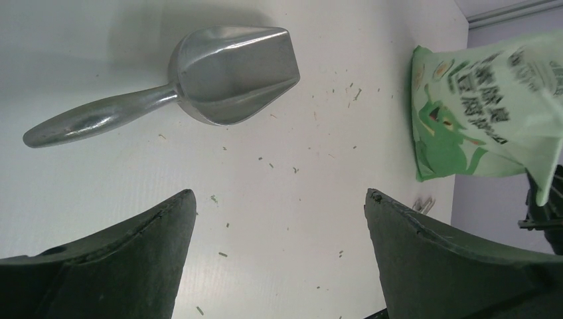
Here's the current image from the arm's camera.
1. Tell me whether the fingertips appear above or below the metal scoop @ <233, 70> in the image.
below
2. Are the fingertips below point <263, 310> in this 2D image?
no
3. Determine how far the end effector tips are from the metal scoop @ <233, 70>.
0.178 meters
